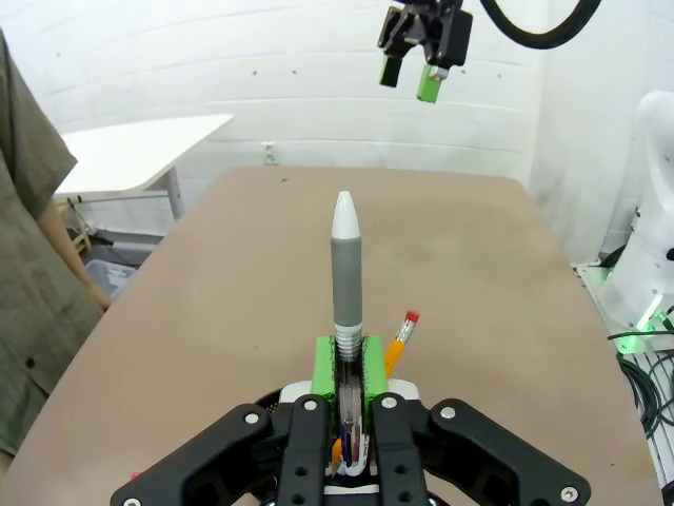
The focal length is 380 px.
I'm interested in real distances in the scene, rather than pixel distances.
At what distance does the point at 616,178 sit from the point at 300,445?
73.62 inches

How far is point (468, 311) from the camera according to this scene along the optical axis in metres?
0.394

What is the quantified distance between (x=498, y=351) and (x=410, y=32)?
352 millimetres

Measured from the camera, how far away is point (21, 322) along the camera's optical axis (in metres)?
0.395

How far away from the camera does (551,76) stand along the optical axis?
121.6 cm

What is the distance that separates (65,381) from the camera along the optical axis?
12.24 inches

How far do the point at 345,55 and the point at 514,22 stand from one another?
706 mm

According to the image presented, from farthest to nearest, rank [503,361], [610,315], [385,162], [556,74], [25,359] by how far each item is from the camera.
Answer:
[385,162] → [556,74] → [610,315] → [25,359] → [503,361]

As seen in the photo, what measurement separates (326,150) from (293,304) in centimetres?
138.4

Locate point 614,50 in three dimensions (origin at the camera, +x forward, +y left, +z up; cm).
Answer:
(107.5, -112.2, 84.2)

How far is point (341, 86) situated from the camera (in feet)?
4.908

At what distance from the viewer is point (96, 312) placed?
56.6cm

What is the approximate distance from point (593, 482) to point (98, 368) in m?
0.473

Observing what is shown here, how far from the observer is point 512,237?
511 mm

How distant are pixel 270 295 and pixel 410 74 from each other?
132.3 cm

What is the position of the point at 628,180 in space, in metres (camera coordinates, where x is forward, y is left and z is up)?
(1.408, -1.380, 0.368)

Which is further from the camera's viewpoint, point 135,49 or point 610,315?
point 135,49

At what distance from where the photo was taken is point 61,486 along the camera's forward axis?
219 millimetres

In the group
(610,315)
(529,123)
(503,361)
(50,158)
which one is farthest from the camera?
(529,123)

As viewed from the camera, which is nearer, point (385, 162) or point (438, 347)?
point (438, 347)

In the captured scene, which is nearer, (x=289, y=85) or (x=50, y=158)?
(x=50, y=158)

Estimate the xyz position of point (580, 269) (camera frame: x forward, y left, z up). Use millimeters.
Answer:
(657, -488, -21)

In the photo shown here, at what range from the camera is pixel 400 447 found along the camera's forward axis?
0.086 meters
